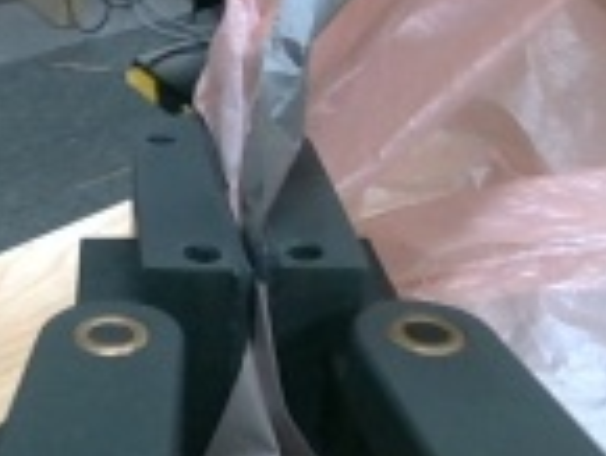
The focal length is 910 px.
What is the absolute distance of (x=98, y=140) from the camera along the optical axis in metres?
1.531

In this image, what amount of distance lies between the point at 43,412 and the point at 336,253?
32mm

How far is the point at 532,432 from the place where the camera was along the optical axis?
6.6 cm

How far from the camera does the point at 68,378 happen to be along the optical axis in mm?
66

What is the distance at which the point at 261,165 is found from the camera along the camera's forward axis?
0.091 meters

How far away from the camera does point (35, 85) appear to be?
1605 millimetres

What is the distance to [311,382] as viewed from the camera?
0.279ft

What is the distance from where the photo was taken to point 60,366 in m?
0.067

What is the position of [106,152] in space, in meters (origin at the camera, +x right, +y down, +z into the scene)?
(-0.336, -0.127, 1.512)

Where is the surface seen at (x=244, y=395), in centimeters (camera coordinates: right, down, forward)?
(-0.6, 1.5, 8.5)

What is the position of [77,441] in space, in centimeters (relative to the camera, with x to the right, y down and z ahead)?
(-1.5, 1.4, 6.0)

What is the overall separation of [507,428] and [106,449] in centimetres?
2.7

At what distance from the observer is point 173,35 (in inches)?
73.47

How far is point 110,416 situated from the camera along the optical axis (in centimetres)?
6.3
